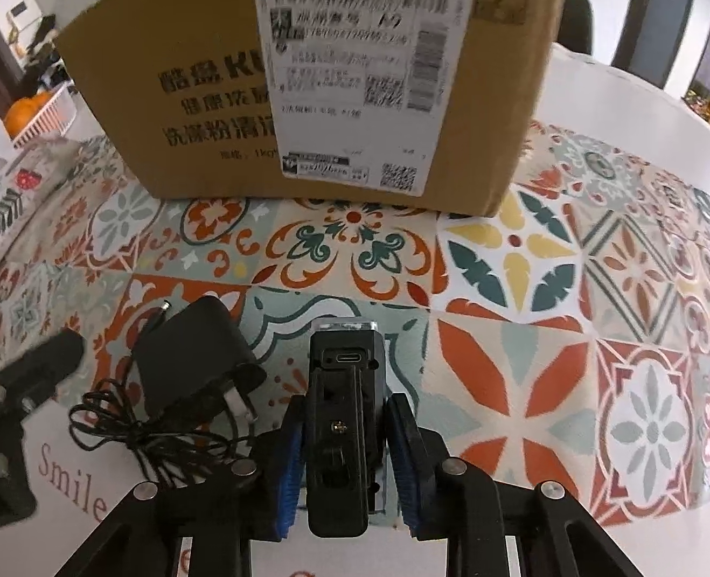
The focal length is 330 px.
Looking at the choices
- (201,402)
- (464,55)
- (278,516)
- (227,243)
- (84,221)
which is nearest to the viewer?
(278,516)

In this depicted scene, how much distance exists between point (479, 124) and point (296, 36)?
81mm

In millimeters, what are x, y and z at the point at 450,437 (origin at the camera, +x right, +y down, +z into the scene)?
(41, 62, 126)

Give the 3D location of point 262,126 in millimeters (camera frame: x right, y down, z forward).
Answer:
(-43, -78, 141)

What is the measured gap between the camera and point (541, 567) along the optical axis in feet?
0.14

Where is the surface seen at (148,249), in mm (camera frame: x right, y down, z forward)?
(-137, -29, 191)

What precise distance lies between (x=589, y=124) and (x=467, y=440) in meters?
0.30

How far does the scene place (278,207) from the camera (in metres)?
0.19

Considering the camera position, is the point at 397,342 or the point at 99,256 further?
the point at 99,256

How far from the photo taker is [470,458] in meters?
0.12

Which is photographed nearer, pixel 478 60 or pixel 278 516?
pixel 278 516

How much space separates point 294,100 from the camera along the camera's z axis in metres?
0.13

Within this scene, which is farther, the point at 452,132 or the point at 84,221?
the point at 84,221

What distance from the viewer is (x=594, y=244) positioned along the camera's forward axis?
0.17m

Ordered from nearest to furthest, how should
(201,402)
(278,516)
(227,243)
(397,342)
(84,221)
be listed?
1. (278,516)
2. (201,402)
3. (397,342)
4. (227,243)
5. (84,221)

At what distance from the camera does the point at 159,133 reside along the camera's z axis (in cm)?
14.7

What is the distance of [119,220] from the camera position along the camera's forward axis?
0.21 metres

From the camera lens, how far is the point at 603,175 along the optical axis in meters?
0.20

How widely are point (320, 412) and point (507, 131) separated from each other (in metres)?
0.13

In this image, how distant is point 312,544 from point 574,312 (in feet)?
0.56

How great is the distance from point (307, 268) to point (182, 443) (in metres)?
0.10

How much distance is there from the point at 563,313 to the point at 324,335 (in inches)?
4.84

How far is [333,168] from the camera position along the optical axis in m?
0.16
